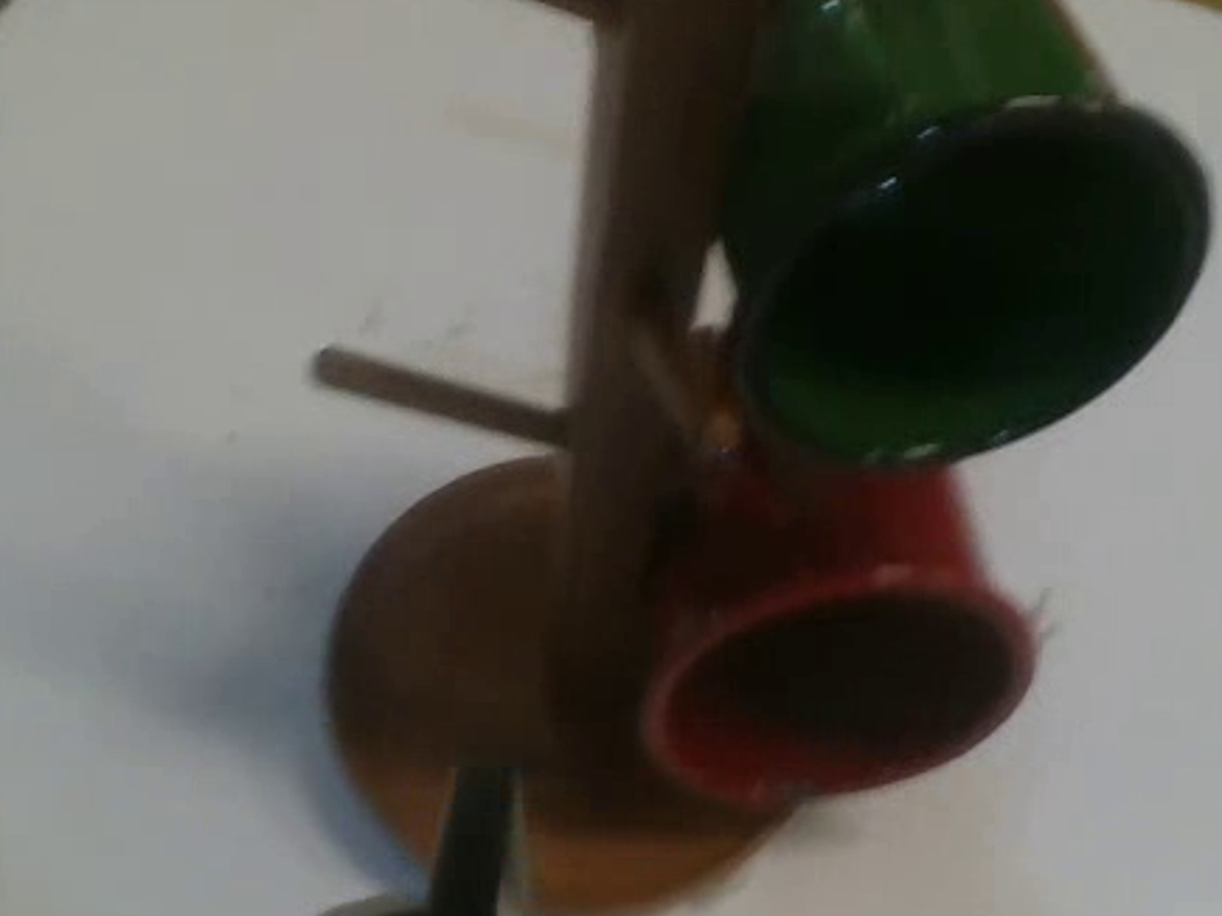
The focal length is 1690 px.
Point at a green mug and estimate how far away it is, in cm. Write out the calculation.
Pixel: (962, 237)
Edges: (737, 148), (1202, 257)
Apparent size = √((1202 - 737)² + (257 - 148)²) = 478 px
Actual size ≈ 9.2 cm
Distance from the camera = focal length · actual size / apparent size = 1690 · 9.2 / 478 = 32.5 cm
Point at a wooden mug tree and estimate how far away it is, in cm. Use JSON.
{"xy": [493, 630], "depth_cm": 51.1}
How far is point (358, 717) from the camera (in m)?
0.49
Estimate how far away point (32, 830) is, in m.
0.48
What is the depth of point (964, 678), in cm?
44.4
